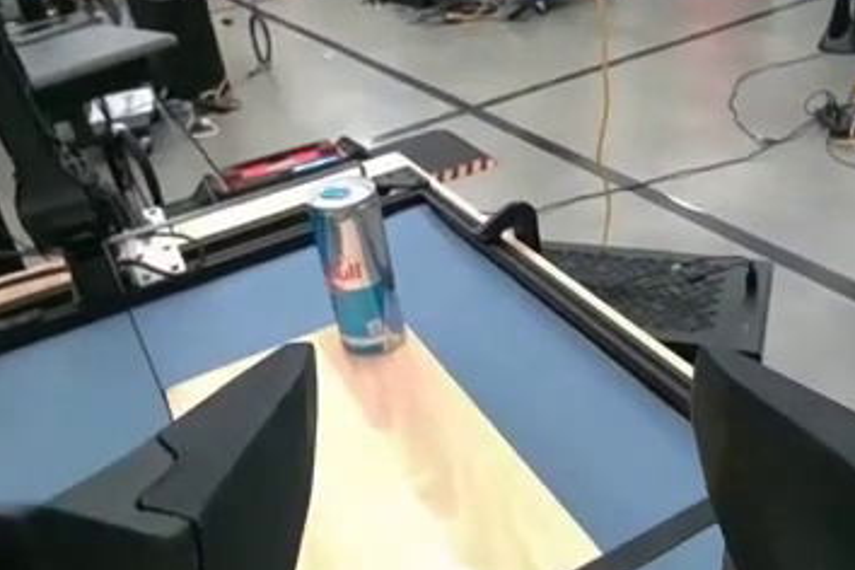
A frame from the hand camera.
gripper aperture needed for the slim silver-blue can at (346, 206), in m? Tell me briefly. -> The true width of the slim silver-blue can at (346, 206) is 0.05 meters.
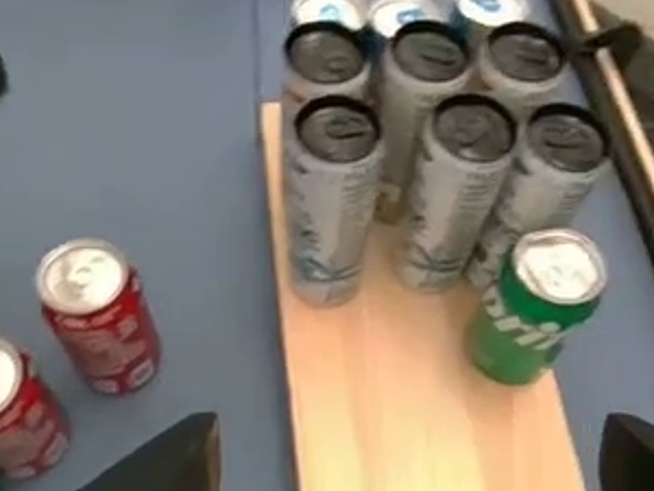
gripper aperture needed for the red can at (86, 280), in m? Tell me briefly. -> The true width of the red can at (86, 280) is 0.06 meters.
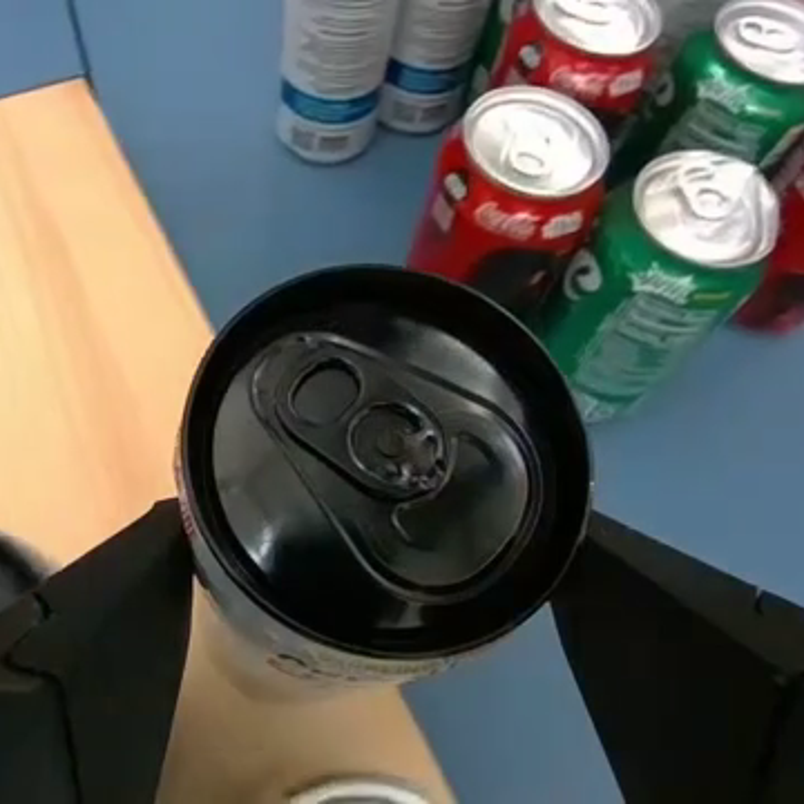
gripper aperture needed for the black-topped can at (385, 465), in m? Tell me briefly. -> The true width of the black-topped can at (385, 465) is 0.06 meters.
